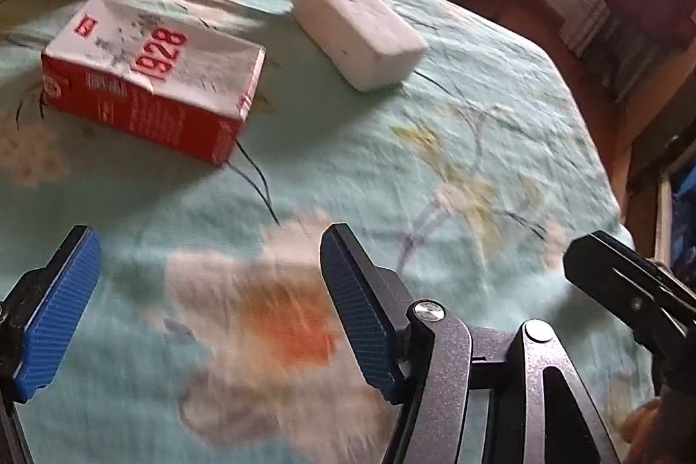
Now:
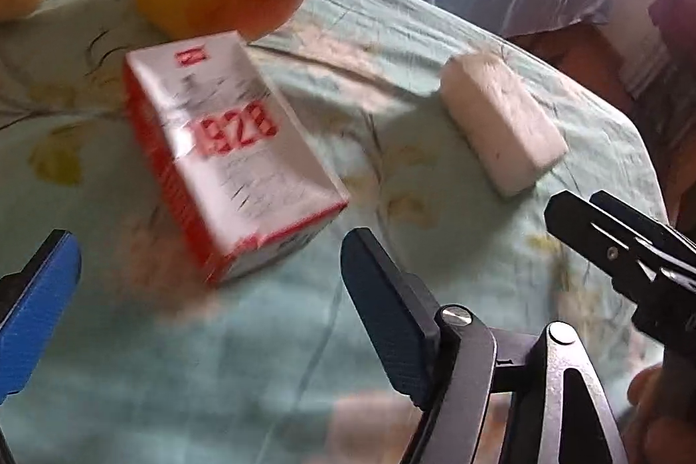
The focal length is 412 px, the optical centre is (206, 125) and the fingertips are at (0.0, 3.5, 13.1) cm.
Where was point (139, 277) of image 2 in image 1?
[2, 152]
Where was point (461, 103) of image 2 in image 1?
[308, 14]
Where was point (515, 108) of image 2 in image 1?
[362, 11]
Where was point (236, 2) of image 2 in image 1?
out of view
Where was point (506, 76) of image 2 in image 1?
out of view
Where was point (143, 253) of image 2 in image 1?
[8, 136]
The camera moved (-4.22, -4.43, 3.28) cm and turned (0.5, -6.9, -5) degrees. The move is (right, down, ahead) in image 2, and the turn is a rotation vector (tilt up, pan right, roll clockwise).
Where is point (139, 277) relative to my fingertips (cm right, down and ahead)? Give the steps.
Match in image 1: (2, 152)
Lens distortion: large, but it has little effect on this depth
Without the rotation = (2, 152) rotated by (-0.5, 6.9, 5) degrees = (59, 139)
Disparity in y = 139 - 277 = -138 px
Pixels from centre = 139 - 125 = 14 px
Depth = (focal length × move down - pixels from centre × move ahead) / disparity = (412 × (-4.43) - 14 × 3.28) / (-138) = (-1825.16 - 45.92) / (-138) = -1871.08 / (-138) = 13.6 cm
Right of the camera ≈ -2.4 cm
Down from the camera ≈ 5.3 cm
From the fingertips = (right, down, depth) - fingertips = (-2.4, 5.3, 13.6) - (0.0, 3.5, 13.1) = (-2.4, 1.8, 0.5) cm
Would the fingertips close on that exact spot? no
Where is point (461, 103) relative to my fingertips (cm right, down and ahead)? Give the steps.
Match in image 1: (308, 14)
Lens distortion: too large to triangulate
Estimated depth ≈ 18.6 cm
Right of the camera ≈ 13.4 cm
Down from the camera ≈ -1.2 cm
From the fingertips = (right, down, depth) - fingertips = (13.4, -1.2, 18.6) - (0.0, 3.5, 13.1) = (13.4, -4.7, 5.5) cm
Would the fingertips close on that exact spot? no
